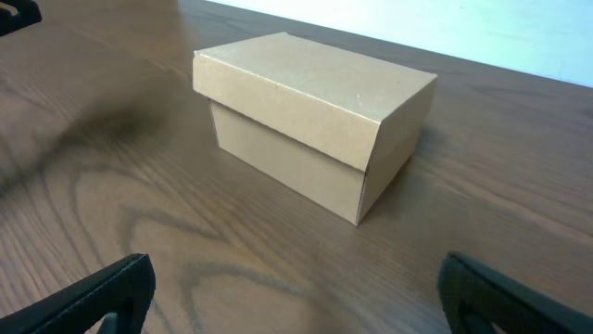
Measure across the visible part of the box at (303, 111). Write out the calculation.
Actual span: about 15.3 cm
Edges: (284, 183), (322, 44)
Span in the image = sqrt((322 - 284)^2 + (183 - 44)^2) = 144 px
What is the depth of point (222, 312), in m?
0.23
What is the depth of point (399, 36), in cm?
59.4
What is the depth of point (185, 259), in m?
0.26
